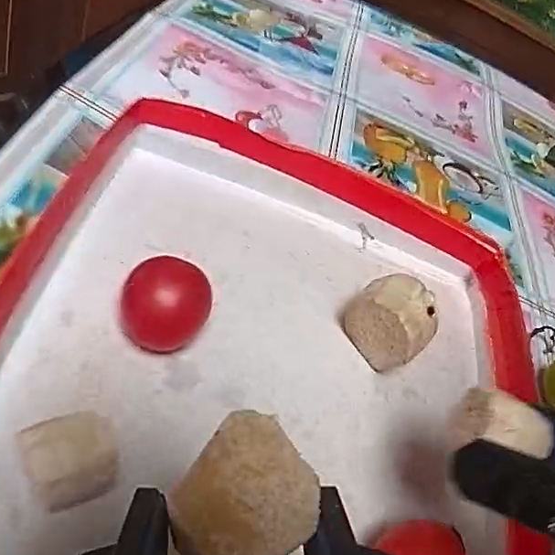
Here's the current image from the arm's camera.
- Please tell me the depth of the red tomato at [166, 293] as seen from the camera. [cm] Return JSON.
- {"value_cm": 18.0}
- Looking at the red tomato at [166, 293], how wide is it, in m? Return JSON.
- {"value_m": 0.030}
